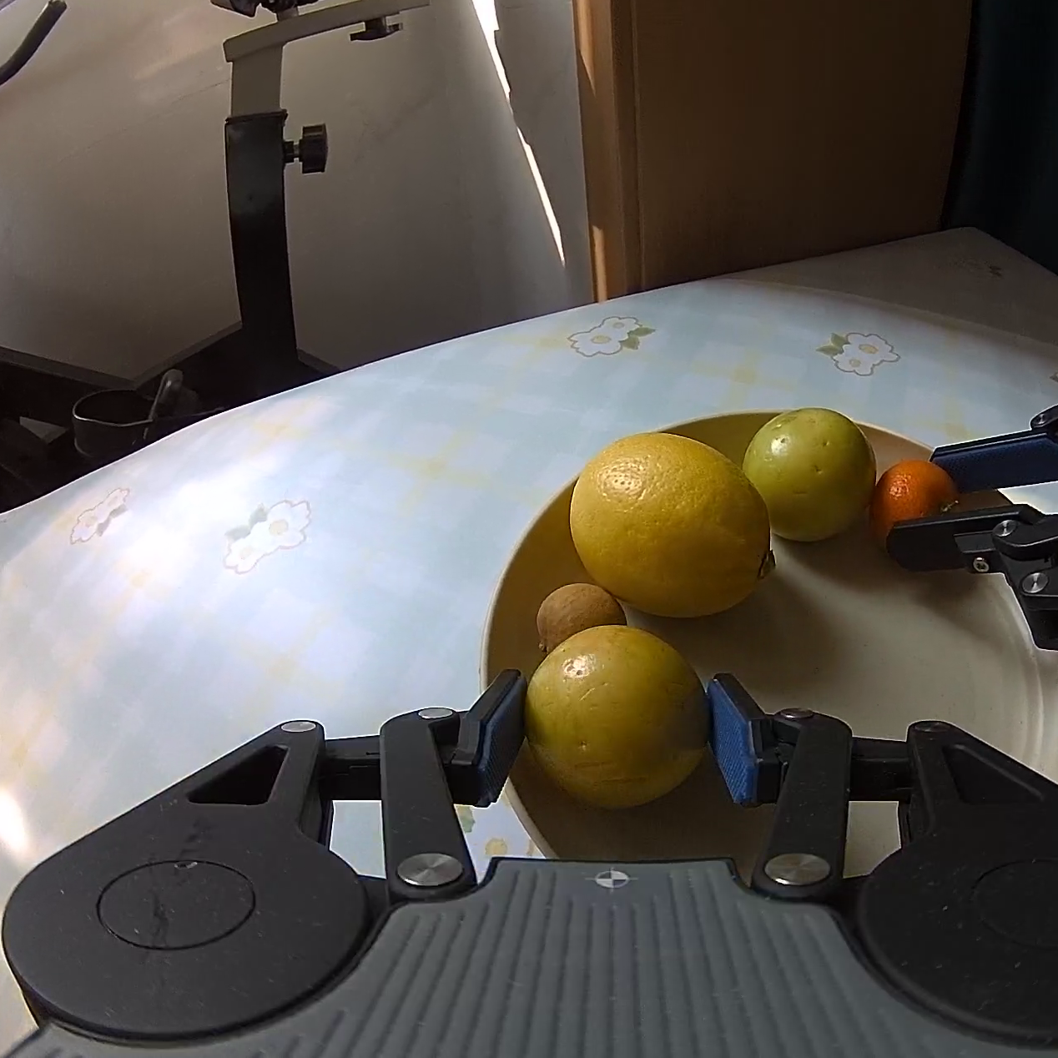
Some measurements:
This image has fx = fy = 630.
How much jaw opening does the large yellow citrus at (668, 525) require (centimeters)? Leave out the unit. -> 5.8
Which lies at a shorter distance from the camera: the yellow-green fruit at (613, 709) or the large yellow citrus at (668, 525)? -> yellow-green fruit
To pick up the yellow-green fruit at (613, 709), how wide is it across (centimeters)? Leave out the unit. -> 4.0
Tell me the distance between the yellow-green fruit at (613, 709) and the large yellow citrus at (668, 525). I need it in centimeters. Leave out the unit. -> 5.9
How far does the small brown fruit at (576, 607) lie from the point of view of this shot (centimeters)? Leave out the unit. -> 18.0
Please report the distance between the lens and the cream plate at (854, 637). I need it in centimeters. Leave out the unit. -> 19.5
